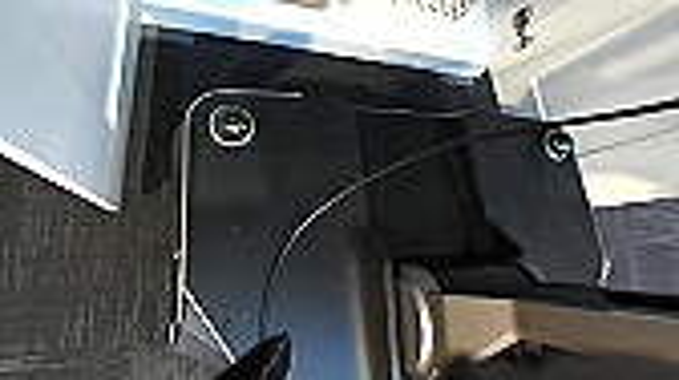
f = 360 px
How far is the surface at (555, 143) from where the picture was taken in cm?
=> 61.9
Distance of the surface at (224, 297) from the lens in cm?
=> 39.0
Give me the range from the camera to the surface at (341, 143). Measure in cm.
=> 49.5
